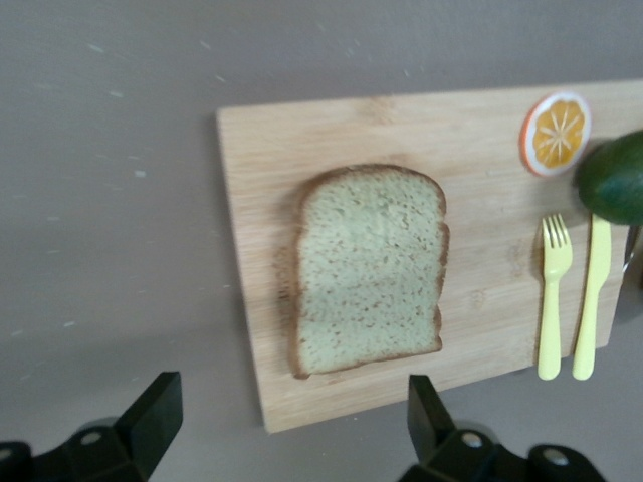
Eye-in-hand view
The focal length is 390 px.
how far left-right is the yellow plastic fork at (557, 241) relative to the hand
In millimetres, please.

Right by 192mm

What planar move lines the claw up with the bread at (372, 246), no forward motion (millimetres)?

Right by 43mm; up by 46mm

Quick one: lateral offset from the jaws to the wooden cutting board at (456, 138) (millimetres)?

Right by 102mm

would 80mm of forward travel leave the gripper short of the yellow plastic fork at (557, 241)

Yes

